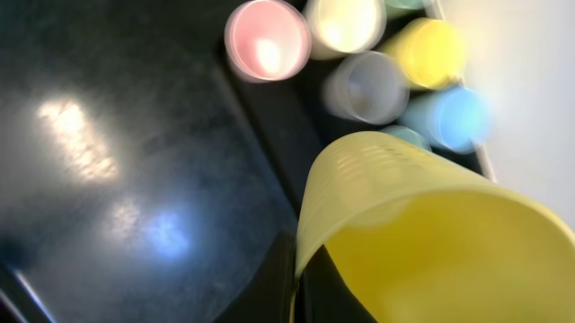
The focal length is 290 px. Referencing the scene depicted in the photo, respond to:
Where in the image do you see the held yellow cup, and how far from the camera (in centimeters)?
(422,234), 12.5 centimeters

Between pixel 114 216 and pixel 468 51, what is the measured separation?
44.4cm

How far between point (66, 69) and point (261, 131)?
22.1 cm

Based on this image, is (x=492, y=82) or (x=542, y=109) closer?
(x=542, y=109)

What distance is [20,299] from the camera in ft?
1.024

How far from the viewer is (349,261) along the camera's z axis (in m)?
0.133

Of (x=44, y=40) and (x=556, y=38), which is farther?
(x=44, y=40)

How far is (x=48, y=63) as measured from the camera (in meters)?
0.301

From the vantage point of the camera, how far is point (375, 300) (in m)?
0.120

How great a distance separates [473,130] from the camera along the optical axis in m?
0.349

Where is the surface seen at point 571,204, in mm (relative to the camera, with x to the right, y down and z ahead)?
(307, 44, 306)

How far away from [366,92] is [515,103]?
0.158m

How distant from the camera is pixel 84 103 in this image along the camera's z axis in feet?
1.025

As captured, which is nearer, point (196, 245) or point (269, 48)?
point (269, 48)

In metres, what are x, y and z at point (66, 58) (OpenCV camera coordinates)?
(-0.227, -0.109, 0.305)

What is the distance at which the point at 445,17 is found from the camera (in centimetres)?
32.8

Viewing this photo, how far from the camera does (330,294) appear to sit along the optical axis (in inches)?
2.47

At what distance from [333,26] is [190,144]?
205 millimetres
